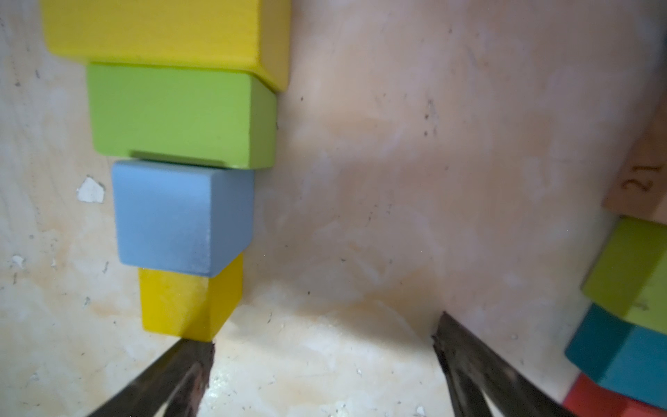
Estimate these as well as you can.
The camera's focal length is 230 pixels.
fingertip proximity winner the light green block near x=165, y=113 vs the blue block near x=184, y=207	the blue block
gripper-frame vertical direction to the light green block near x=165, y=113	up
